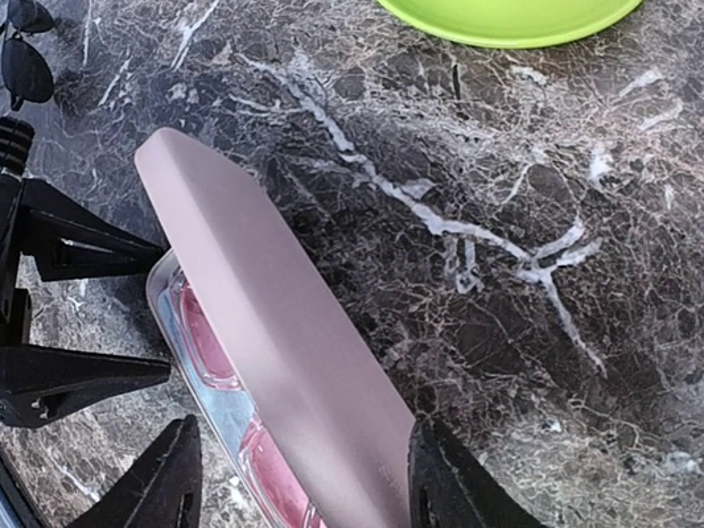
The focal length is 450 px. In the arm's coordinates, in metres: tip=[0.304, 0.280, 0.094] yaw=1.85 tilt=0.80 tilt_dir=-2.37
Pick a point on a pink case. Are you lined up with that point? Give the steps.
Pink case: pixel (337, 419)
Going straight down, the gripper lands at: (305, 441)
Gap right in the picture ~ 0.004 m
Gap up in the picture ~ 0.004 m
Picture right, in the arm's axes = (cos(yaw), sin(yaw)) = (cos(1.85), sin(1.85)) = (-0.276, 0.961)
Picture up, in the arm's axes = (-sin(yaw), cos(yaw)) = (-0.961, -0.276)
Move = gap right * picture right + gap up * picture up = 0.004 * (-0.276, 0.961) + 0.004 * (-0.961, -0.276) = (-0.005, 0.003) m
Target = tip + move = (0.304, 0.280) + (-0.005, 0.003) = (0.299, 0.283) m
Distance to move = sqrt((-0.005)**2 + 0.003**2) = 0.006 m
Lined up (within 0.02 m)? 0.006 < 0.02, so yes
